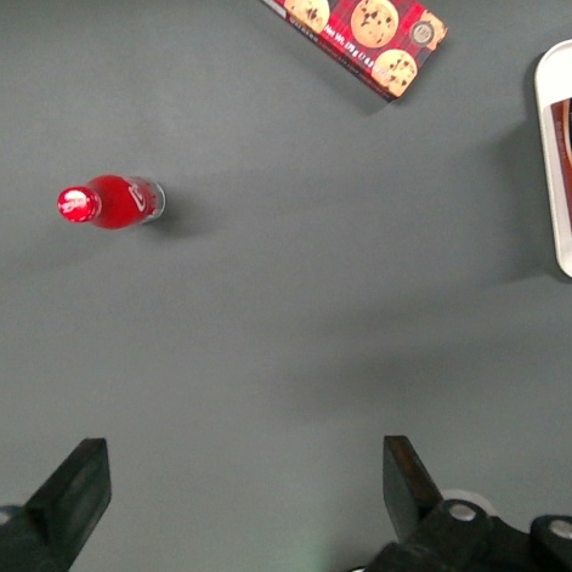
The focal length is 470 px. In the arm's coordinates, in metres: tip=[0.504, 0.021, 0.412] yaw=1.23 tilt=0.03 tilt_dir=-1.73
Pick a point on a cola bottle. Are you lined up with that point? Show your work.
Cola bottle: pixel (109, 202)
Going straight down, the gripper lands at: (276, 271)
Gap right in the picture ≈ -0.124 m
Gap up in the picture ≈ 0.083 m
Picture right, in the arm's axes = (cos(yaw), sin(yaw)) = (cos(1.23), sin(1.23)) = (0.334, 0.942)
Picture up, in the arm's axes = (-sin(yaw), cos(yaw)) = (-0.942, 0.334)
Move = gap right × picture right + gap up × picture up = -0.124 × (0.334, 0.942) + 0.083 × (-0.942, 0.334) = (-0.120, -0.089) m
Goal = tip + move = (0.504, 0.021) + (-0.120, -0.089) = (0.384, -0.068) m
Distance to move = √((-0.120)² + (-0.089)²) = 0.149 m
Lined up (within 0.02 m)? 0.149 ≥ 0.02, so no
